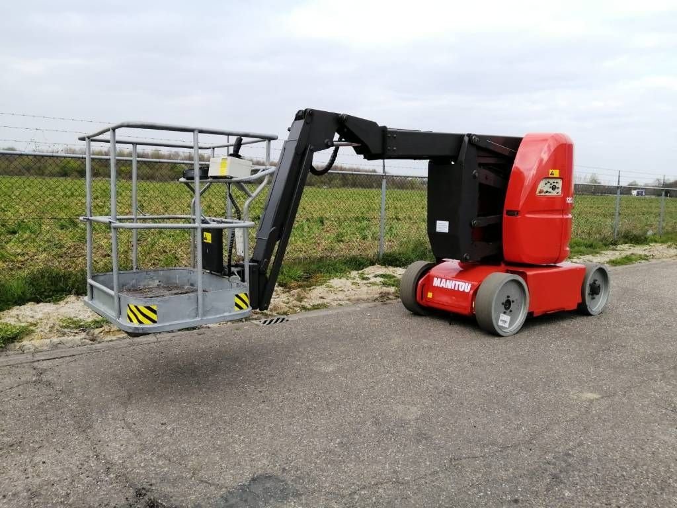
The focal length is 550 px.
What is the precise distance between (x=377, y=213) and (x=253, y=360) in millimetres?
11763

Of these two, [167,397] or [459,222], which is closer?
[167,397]

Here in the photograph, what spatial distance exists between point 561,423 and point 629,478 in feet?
2.29

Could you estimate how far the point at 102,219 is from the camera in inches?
162

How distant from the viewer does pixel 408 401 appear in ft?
13.3

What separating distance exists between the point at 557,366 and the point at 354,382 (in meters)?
1.89

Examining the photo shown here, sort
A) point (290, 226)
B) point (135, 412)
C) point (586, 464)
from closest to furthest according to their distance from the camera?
1. point (586, 464)
2. point (135, 412)
3. point (290, 226)

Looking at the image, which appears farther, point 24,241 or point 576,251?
point 576,251

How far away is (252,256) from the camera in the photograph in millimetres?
4555

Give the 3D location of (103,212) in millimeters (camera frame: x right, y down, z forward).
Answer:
(-4972, -874, 11711)

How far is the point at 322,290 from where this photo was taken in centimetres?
766

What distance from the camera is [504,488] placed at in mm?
2959

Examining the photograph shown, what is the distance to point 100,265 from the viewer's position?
7461 mm

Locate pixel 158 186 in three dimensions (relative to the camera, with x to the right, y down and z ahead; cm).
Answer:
(-357, -133, 1096)

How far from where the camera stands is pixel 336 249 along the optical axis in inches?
387

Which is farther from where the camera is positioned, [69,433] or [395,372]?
[395,372]

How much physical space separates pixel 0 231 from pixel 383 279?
243 inches

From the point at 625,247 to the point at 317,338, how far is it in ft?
36.3

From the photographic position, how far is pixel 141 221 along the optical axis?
8242 millimetres

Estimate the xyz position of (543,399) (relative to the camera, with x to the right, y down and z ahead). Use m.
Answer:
(1.54, 1.09, 4.16)

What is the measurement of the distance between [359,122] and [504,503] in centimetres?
345

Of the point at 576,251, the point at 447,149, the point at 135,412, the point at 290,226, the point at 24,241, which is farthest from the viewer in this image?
the point at 576,251

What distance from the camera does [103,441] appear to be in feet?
11.1
